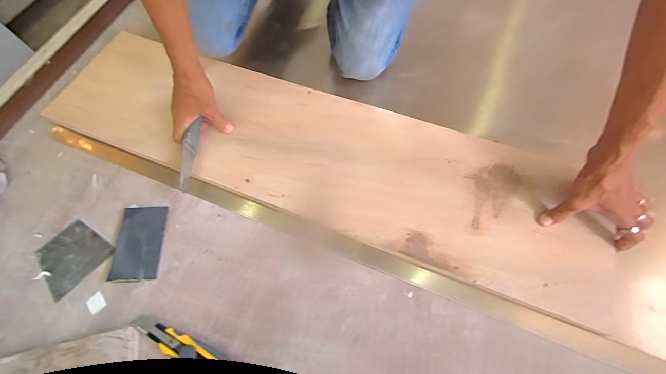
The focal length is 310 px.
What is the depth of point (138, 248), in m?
0.478
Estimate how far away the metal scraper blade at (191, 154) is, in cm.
50.9
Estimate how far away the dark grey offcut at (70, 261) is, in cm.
48.5
